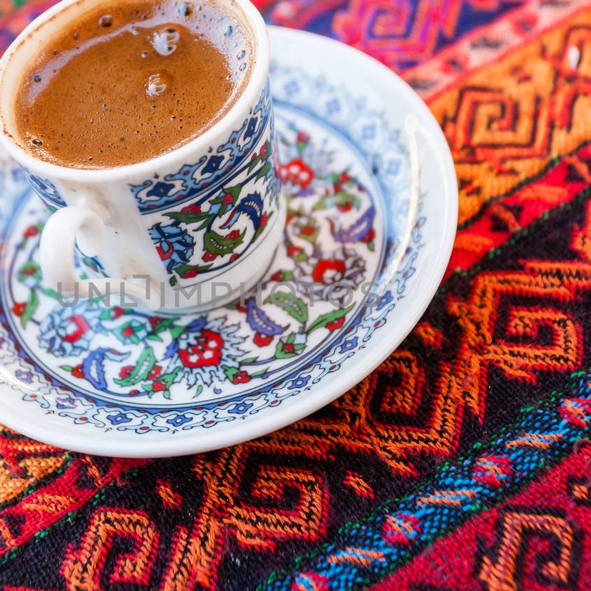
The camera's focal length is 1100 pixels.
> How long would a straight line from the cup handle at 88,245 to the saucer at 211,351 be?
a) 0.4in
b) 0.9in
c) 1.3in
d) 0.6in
c) 1.3in
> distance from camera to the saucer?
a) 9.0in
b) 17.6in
a) 9.0in
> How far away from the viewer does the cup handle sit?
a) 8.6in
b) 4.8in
a) 8.6in
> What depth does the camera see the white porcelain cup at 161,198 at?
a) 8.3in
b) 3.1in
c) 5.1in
a) 8.3in
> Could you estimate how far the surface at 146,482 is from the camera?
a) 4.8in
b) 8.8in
b) 8.8in
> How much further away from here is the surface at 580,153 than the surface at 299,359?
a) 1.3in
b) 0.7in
a) 1.3in
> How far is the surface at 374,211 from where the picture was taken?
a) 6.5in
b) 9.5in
b) 9.5in
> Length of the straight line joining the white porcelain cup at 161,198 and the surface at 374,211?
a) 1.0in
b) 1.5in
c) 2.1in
c) 2.1in
